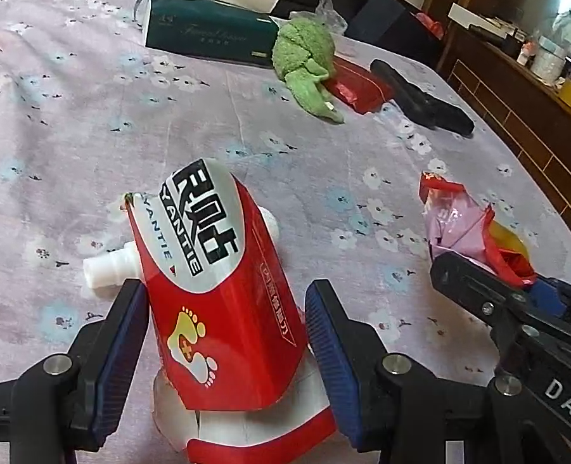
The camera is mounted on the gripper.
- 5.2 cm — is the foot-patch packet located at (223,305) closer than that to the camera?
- No.
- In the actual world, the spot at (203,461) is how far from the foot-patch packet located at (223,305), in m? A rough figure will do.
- Around 0.06 m, point to point.
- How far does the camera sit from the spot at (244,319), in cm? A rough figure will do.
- The spot at (244,319) sits about 9 cm away.
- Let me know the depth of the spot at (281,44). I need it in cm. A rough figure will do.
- Approximately 39 cm.
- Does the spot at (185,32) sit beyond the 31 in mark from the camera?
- No.
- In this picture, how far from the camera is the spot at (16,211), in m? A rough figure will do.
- 0.18 m or so.
